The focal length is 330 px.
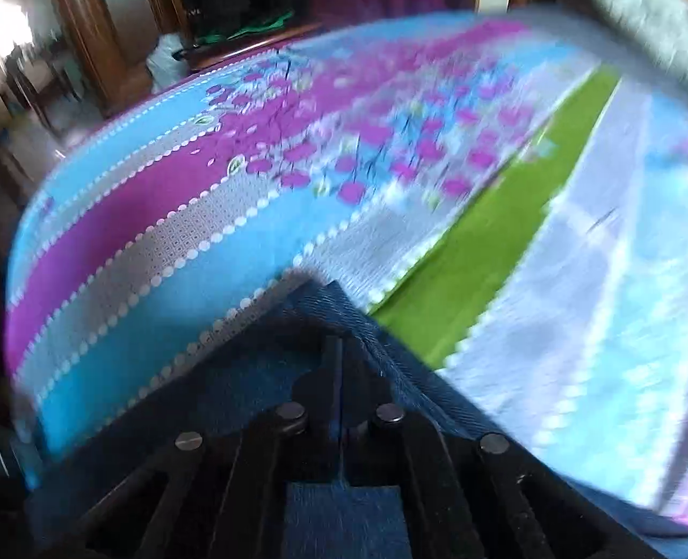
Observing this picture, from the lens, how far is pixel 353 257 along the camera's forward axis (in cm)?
19.7

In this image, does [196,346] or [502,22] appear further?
[502,22]

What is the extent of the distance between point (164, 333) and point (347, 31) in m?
0.538

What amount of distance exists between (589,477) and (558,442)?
0.035m

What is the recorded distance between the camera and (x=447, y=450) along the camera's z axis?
6.7cm

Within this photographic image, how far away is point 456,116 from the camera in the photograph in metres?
0.281

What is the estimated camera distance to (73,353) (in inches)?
6.44

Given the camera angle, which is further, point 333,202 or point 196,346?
point 333,202

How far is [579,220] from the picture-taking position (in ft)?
0.689

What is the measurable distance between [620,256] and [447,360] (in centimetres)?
17.1

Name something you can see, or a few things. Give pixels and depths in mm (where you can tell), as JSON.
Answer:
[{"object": "blue denim pants", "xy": [255, 377], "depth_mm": 158}, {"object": "bedspread", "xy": [147, 204], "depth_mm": 230}, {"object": "blurred grey band", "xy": [638, 55]}]

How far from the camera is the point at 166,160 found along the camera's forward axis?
0.855ft

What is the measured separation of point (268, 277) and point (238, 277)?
19mm

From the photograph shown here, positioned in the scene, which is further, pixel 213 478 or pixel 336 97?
pixel 336 97

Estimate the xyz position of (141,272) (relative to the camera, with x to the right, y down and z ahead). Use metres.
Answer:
(-0.138, -0.003, 0.196)

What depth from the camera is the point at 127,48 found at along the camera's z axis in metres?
0.840

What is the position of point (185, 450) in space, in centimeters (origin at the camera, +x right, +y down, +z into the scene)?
(-4.1, 4.4, 6.9)

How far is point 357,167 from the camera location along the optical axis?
24.1 centimetres
